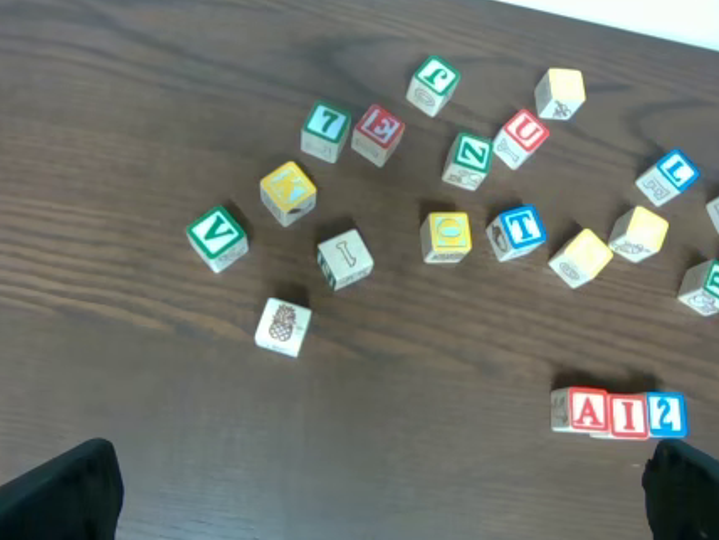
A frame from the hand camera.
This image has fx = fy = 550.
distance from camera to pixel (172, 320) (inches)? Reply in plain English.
Pixel (172, 320) sits 15.2 inches from the camera.
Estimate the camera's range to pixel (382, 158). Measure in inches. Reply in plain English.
Looking through the camera, pixel (382, 158) is about 17.0 inches away.
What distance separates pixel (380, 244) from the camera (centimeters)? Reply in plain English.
Looking through the camera, pixel (380, 244) is about 42.3 centimeters away.
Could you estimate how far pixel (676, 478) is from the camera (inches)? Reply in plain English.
Pixel (676, 478) sits 3.3 inches from the camera.
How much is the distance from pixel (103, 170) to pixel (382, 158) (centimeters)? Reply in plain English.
The Euclidean distance from pixel (103, 170) to pixel (382, 158) measures 21.0 centimeters.
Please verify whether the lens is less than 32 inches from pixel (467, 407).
Yes.
